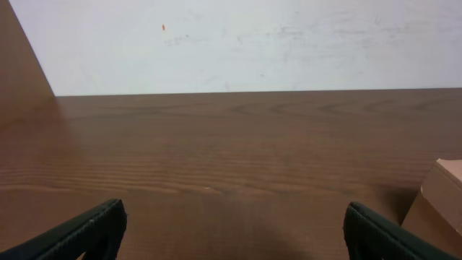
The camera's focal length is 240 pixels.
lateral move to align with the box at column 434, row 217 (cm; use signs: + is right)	19.0
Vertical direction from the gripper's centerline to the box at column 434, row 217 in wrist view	down
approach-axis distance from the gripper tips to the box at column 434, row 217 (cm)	9.1
